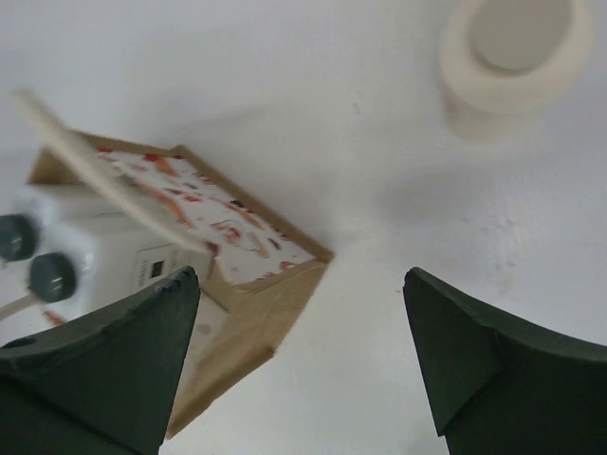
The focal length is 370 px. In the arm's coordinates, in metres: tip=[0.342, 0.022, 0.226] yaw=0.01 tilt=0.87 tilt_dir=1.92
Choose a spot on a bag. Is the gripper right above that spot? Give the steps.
Bag: at (256, 294)
Spot straight below the gripper: (386, 232)
Error right in the image ≈ -0.060 m
Error up in the image ≈ -0.030 m
Image right, in the arm's axes = (cos(yaw), sin(yaw)) = (cos(0.01), sin(0.01)) = (1.000, 0.010)
Image up, in the arm's axes = (-sin(yaw), cos(yaw)) = (-0.010, 1.000)
Move = error right × image right + error up × image up = -0.060 × (1.000, 0.010) + (-0.030) × (-0.010, 1.000) = (-0.060, -0.031) m
Goal = tip + move = (0.342, 0.022) + (-0.060, -0.031) = (0.282, -0.009) m
Length of the move = √((-0.060)² + (-0.031)²) = 0.068 m
Lined up (within 0.02 m)? 0.068 ≥ 0.02, so no
